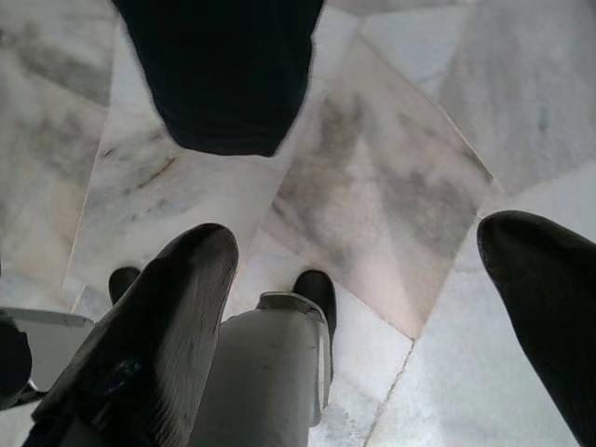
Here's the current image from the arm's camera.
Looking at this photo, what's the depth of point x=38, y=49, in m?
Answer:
0.676 m
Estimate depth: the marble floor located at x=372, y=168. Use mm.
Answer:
624 mm
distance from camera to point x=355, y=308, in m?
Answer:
0.614 m
